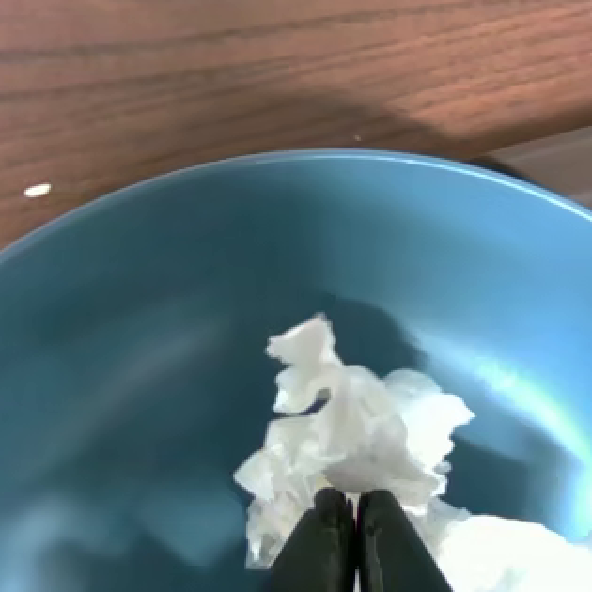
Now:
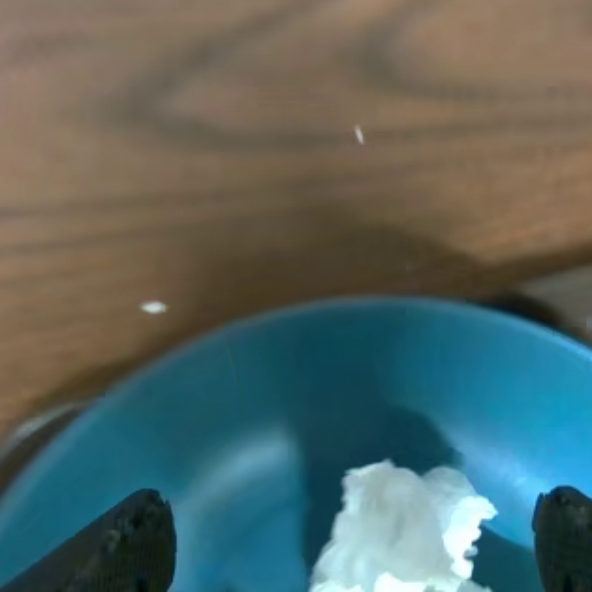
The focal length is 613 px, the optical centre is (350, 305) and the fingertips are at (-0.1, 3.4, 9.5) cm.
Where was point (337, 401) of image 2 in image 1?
[266, 293]
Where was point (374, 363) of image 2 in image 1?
[315, 242]
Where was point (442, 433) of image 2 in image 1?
[401, 328]
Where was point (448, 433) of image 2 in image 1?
[407, 328]
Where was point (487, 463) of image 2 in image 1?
[458, 361]
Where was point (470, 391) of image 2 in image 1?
[433, 276]
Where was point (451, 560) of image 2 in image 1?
[425, 477]
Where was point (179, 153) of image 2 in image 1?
out of view
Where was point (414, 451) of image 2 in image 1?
[365, 353]
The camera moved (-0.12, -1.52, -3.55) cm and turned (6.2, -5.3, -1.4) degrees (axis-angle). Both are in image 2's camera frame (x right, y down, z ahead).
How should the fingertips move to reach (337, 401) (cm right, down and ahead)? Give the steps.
In image 1: (266, 293)
Lens distortion: small
Without the rotation = (266, 293) rotated by (-6.2, 5.3, 1.4) degrees = (323, 358)
Parallax in y = 358 − 401 = -43 px
Pixels from centre = 358 − 305 = 53 px
Depth = (focal length × move down − pixels from centre × move ahead) / parallax = (613 × (-1.52) − 53 × (-3.55)) / (-43) = (-931.76 − (-188.15)) / (-43) = -743.61 / (-43) = 17.3 cm
Right of the camera = (x − centre x) × depth / focal length = (337 − 350) × 17.3 / 613 = -0.4 cm
Down from the camera = (y − centre y) × depth / focal length = (401 − 305) × 17.3 / 613 = 2.7 cm
From the fingertips = (right, down, depth) − fingertips = (-0.4, 2.7, 17.3) − (-0.1, 3.4, 9.5) = (-0.3, -0.7, 7.8) cm
Between the fingers? no
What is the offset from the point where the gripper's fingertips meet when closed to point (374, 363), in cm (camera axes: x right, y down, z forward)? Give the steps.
In image 1: (315, 242)
Lens distortion: small
Without the rotation = (315, 242) rotated by (-6.2, 5.3, 1.4) degrees = (373, 308)
Parallax in y = 308 − 363 = -55 px
Pixels from centre = 308 − 305 = 3 px
Depth = (focal length × move down − pixels from centre × move ahead) / parallax = (613 × (-1.52) − 3 × (-3.55)) / (-55) = (-931.76 − (-10.65)) / (-55) = -921.11 / (-55) = 16.7 cm
Right of the camera = (x − centre x) × depth / focal length = (374 − 350) × 16.7 / 613 = 0.7 cm
Down from the camera = (y − centre y) × depth / focal length = (363 − 305) × 16.7 / 613 = 1.6 cm
From the fingertips = (right, down, depth) − fingertips = (0.7, 1.6, 16.7) − (-0.1, 3.4, 9.5) = (0.8, -1.8, 7.2) cm
Between the fingers? no
